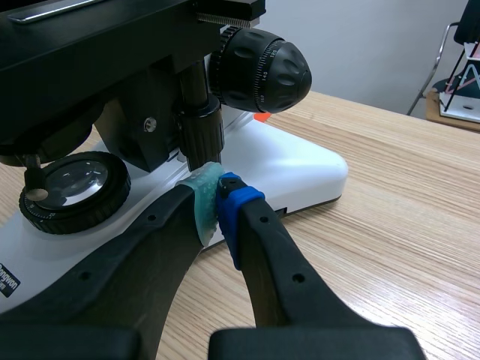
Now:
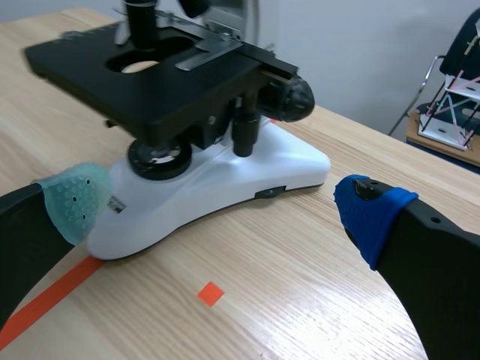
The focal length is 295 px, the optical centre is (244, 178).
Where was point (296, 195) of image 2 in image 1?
[304, 217]
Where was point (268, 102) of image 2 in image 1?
[237, 84]
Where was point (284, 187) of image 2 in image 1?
[285, 210]
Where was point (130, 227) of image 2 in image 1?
hidden
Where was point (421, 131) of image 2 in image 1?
[444, 111]
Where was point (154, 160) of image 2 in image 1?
[65, 200]
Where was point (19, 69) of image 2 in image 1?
out of view
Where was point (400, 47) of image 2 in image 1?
[404, 23]
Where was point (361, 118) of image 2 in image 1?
hidden
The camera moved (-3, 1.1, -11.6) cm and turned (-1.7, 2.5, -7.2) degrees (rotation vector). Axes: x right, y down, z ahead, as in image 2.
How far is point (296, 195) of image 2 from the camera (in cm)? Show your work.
Match in image 1: (304, 217)
Lens distortion: small
Without the rotation = (304, 217) rotated by (1.7, -2.5, 7.2) degrees = (286, 214)
Parallax in y = 214 - 195 = 19 px
Pixels from centre = 214 - 178 = 36 px
Depth = (focal length * move down - pixels from centre * move ahead) / parallax = (295 * 1.1 - 36 * (-11.6)) / 19 = (324.5 - (-417.6)) / 19 = 742.1 / 19 = 39.1 cm
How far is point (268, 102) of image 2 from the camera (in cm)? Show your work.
Match in image 1: (237, 84)
Lens distortion: small
Without the rotation = (237, 84) rotated by (1.7, -2.5, 7.2) degrees = (237, 73)
Parallax in x = 237 - 268 = -31 px
Pixels from centre = 237 - 244 = -7 px
Depth = (focal length * move right - pixels from centre * move ahead) / parallax = (295 * (-3) - (-7) * (-11.6)) / (-31) = (-885 - 81.2) / (-31) = -966.2 / (-31) = 31.2 cm
